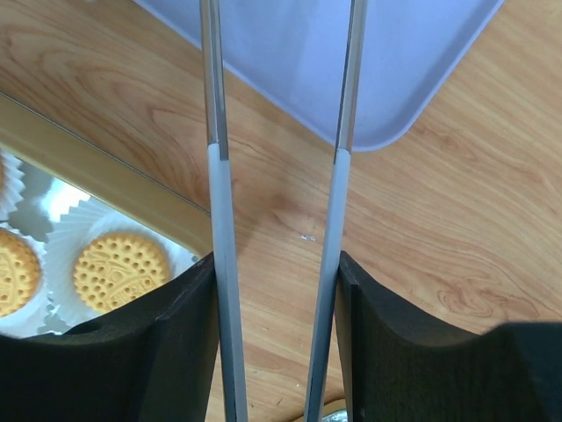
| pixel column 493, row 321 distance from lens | 0.257 m. |
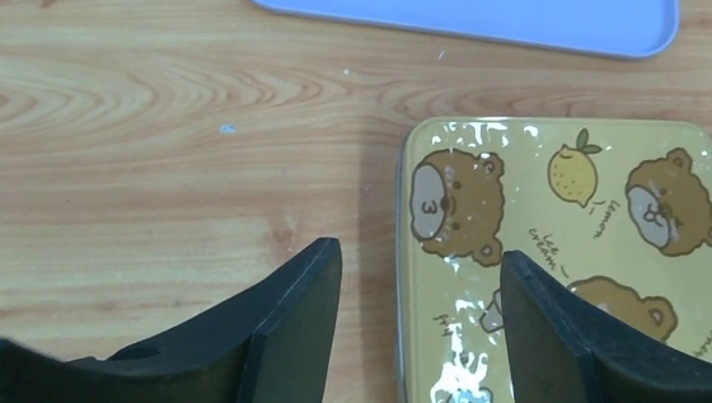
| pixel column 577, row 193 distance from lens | 0.289 m. |
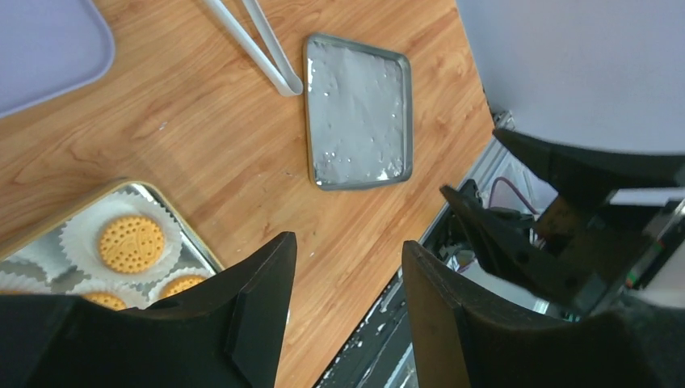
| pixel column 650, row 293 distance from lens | 0.186 m. |
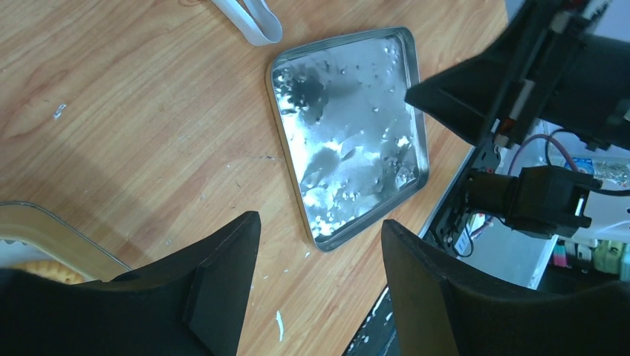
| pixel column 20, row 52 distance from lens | 0.163 m. |
